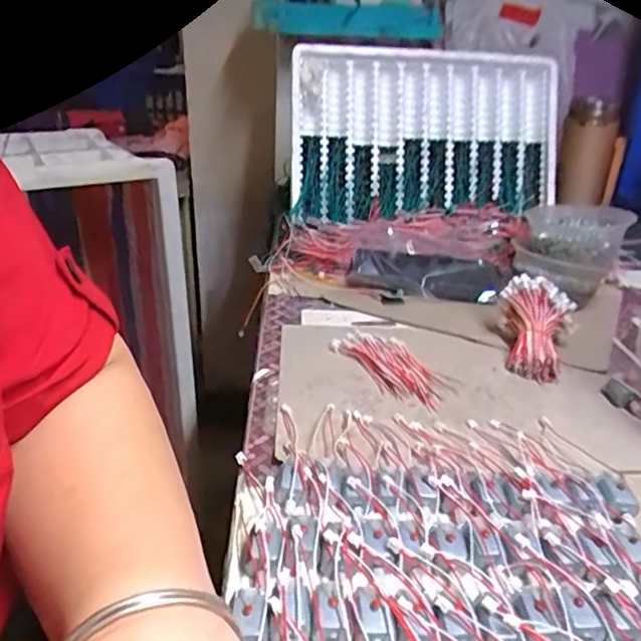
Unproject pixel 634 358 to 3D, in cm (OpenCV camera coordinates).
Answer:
(29.2, 3.5, 55.0)

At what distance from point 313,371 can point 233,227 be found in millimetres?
885

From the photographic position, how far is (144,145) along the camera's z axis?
4.550ft

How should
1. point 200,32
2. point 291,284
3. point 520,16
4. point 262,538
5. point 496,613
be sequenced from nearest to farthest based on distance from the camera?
point 496,613 < point 262,538 < point 291,284 < point 520,16 < point 200,32

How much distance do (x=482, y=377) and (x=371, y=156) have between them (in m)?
0.381

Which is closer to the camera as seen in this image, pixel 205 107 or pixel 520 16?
pixel 520 16

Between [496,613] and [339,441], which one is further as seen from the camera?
[339,441]

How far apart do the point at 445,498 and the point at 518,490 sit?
46mm

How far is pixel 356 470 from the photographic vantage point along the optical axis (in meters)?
0.369

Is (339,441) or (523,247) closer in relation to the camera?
(339,441)

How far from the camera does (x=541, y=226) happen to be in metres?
0.690

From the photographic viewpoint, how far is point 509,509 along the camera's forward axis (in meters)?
0.343

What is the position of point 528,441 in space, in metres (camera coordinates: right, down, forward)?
(0.147, 0.085, 0.417)

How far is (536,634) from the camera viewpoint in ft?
0.878

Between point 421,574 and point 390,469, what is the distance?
0.275 feet

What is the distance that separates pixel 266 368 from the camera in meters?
0.508

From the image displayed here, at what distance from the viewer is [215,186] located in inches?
50.56

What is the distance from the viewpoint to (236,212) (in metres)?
1.326

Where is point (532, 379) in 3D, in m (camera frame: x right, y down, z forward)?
(0.184, 0.051, 0.511)

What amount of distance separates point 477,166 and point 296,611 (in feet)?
2.244

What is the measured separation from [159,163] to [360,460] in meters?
0.540

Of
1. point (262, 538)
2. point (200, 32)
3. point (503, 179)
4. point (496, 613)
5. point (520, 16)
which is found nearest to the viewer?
point (496, 613)

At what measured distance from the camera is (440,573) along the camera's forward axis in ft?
0.973
